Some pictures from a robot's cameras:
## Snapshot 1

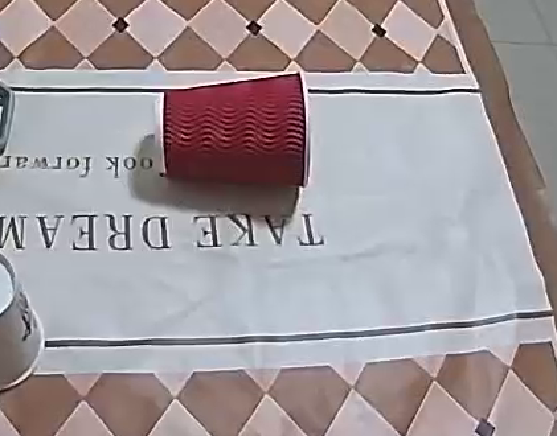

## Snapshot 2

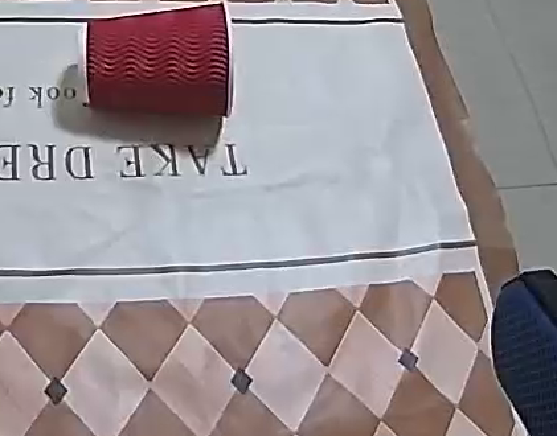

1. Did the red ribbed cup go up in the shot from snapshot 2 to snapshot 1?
no
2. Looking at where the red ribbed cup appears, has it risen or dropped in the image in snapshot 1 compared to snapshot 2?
dropped
